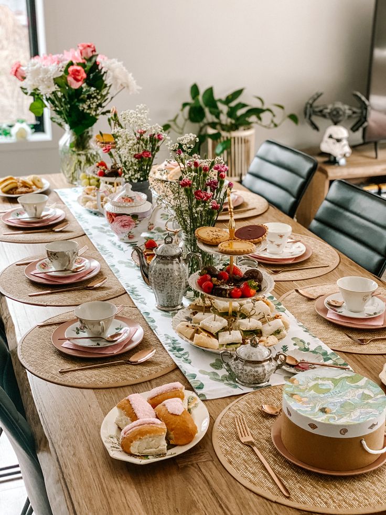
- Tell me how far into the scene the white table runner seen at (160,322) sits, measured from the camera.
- The depth is 2442 millimetres.
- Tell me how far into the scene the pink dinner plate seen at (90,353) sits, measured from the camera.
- The depth is 2262 millimetres.
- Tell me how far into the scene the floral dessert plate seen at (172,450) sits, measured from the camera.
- The depth is 1924 millimetres.
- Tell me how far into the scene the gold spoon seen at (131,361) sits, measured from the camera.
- The depth is 2235 millimetres.
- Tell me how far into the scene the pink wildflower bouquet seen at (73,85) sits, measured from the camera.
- The depth is 3407 millimetres.
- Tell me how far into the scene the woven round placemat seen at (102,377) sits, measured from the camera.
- The depth is 2187 millimetres.
